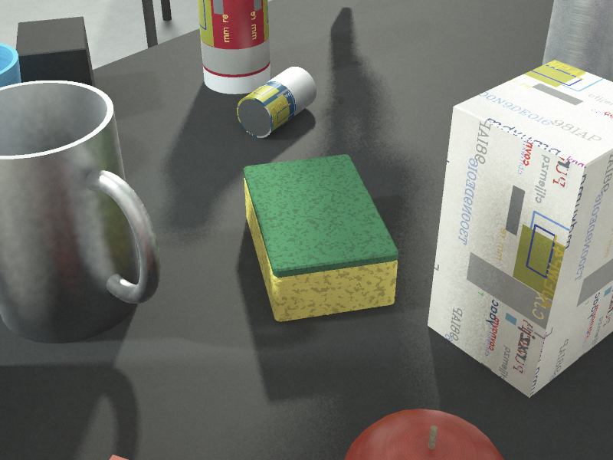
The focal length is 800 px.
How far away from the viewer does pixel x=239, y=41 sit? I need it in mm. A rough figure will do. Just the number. 633
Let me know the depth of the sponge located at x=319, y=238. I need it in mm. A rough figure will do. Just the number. 438
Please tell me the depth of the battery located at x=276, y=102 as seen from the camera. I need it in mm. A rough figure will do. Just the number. 589
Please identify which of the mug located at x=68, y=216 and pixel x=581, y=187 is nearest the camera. pixel x=581, y=187
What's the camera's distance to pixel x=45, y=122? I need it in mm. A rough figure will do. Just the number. 433
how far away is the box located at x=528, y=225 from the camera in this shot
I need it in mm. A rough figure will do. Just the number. 351
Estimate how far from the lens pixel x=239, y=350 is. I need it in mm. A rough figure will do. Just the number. 423
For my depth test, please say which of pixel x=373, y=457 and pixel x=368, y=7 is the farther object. pixel x=368, y=7
